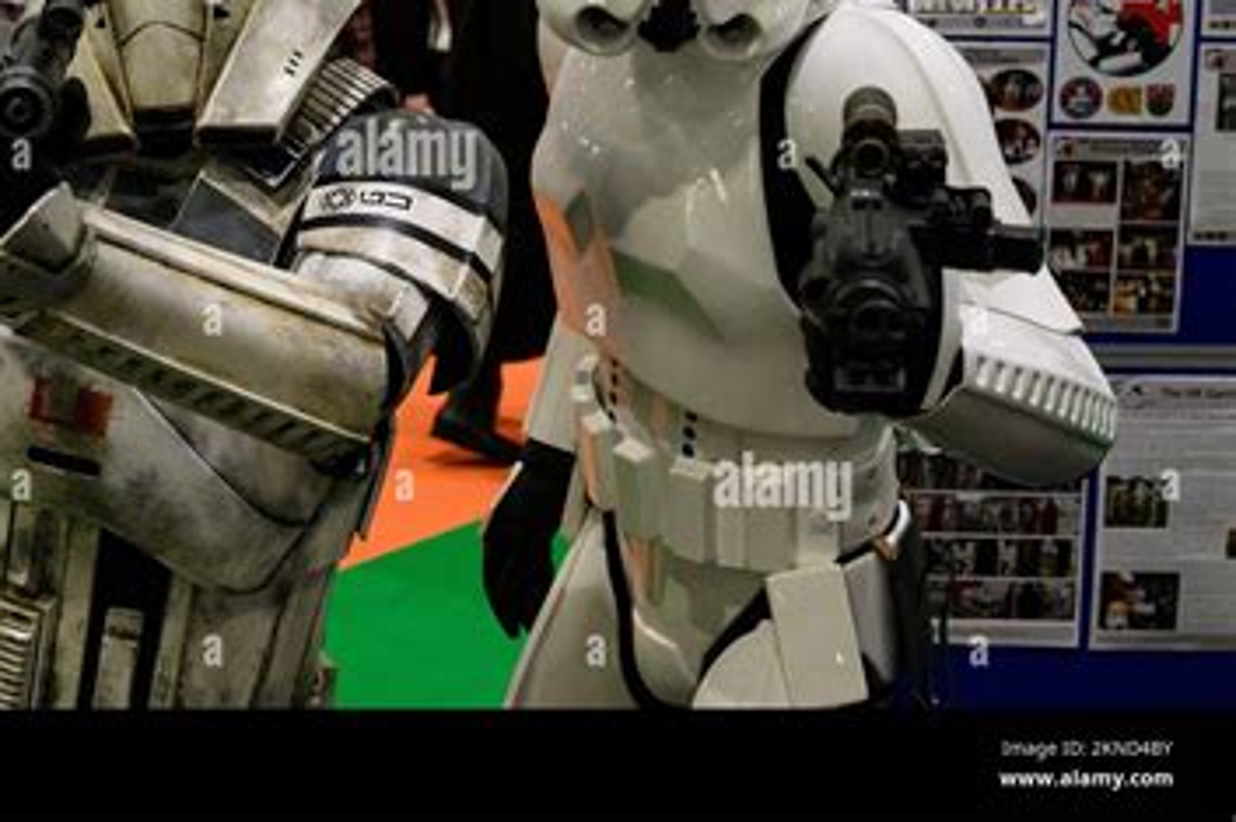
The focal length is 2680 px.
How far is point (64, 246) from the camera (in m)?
1.844
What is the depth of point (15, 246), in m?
1.835
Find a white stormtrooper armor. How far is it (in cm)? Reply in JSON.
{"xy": [726, 222], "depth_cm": 227.6}
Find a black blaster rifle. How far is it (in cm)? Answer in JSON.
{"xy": [891, 260], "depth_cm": 180.2}
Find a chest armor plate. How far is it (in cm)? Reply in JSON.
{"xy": [674, 236], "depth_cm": 229.9}
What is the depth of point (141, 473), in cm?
203.9
